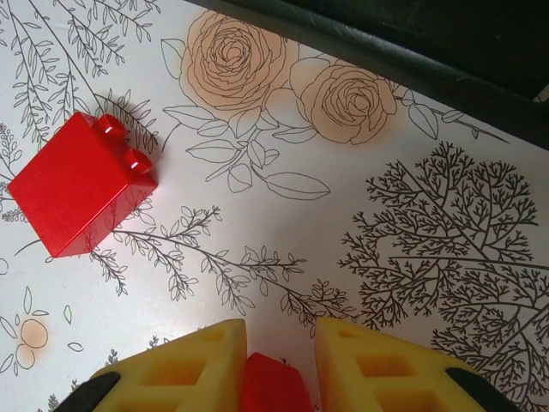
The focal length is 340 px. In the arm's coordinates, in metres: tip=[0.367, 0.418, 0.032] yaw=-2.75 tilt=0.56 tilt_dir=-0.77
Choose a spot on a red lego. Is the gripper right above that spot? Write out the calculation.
Red lego: pixel (274, 387)
Going straight down, the gripper lands at: (290, 321)
Gap right in the image ≈ -0.004 m
Gap up in the image ≈ -0.017 m
Image right, in the arm's axes = (cos(yaw), sin(yaw)) = (cos(-2.75), sin(-2.75)) = (-0.924, -0.382)
Image up, in the arm's axes = (-sin(yaw), cos(yaw)) = (0.382, -0.924)
Move = gap right * image right + gap up * image up = -0.004 * (-0.924, -0.382) + (-0.017) * (0.382, -0.924) = (-0.003, 0.017) m
New position = tip + move = (0.367, 0.418) + (-0.003, 0.017) = (0.364, 0.435) m
Length of the move = sqrt((-0.003)^2 + 0.017^2) = 0.017 m
Lined up (within 0.02 m)? 0.017 < 0.02, so yes
